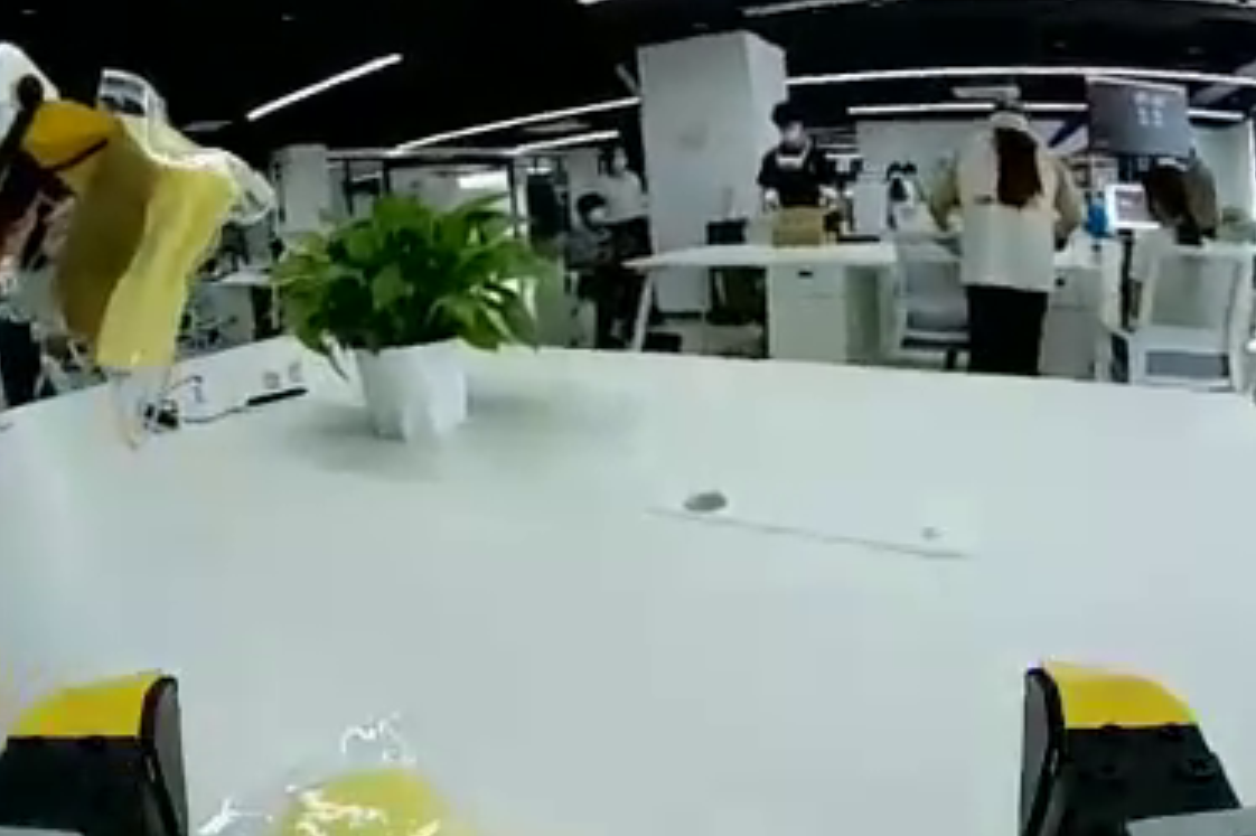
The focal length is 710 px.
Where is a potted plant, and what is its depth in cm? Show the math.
Position in the image: (414, 283)
Edge pixels: (355, 354), (510, 220)
Apparent span = √((510 − 355)² + (354 − 220)²) = 205 px
Actual span ≈ 26.7 cm
Depth = focal length × actual span ÷ apparent span = 710 × 26.7 ÷ 205 = 92.5 cm
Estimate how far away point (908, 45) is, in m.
5.49
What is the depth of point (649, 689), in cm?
39.4
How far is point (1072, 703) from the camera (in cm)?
7.8
